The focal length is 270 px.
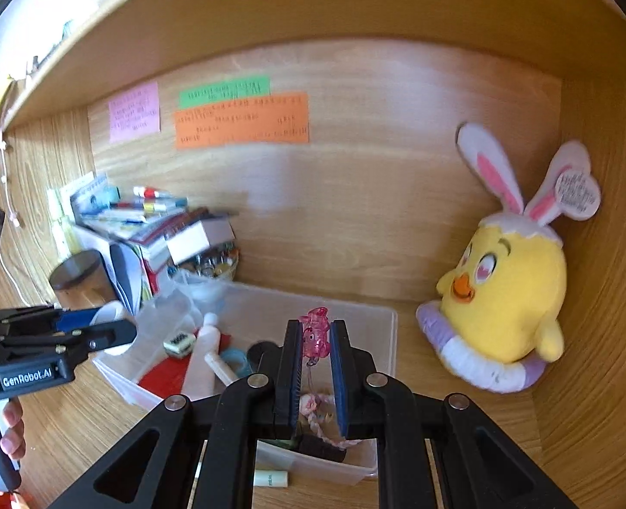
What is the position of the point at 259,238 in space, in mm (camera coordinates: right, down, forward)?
(-79, -23, 388)

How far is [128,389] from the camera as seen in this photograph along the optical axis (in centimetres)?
16.9

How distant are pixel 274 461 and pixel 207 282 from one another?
0.687ft

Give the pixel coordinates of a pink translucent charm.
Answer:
(315, 335)

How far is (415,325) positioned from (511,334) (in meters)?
0.160

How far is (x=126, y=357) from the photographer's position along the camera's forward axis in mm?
212

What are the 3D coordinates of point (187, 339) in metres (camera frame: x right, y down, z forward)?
(-0.144, 0.096, 0.271)

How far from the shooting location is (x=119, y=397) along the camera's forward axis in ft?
0.702

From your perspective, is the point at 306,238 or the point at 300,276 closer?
the point at 306,238

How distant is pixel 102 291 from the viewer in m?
0.262

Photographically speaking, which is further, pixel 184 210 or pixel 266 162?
pixel 184 210

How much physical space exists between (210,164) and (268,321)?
9.26 inches

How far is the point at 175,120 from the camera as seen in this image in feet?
1.068

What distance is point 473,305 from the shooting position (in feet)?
0.683

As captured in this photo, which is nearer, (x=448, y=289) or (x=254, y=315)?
(x=448, y=289)

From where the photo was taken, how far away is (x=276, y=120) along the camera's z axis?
0.982 ft

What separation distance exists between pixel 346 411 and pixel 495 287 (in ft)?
0.641

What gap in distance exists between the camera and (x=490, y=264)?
0.201 m
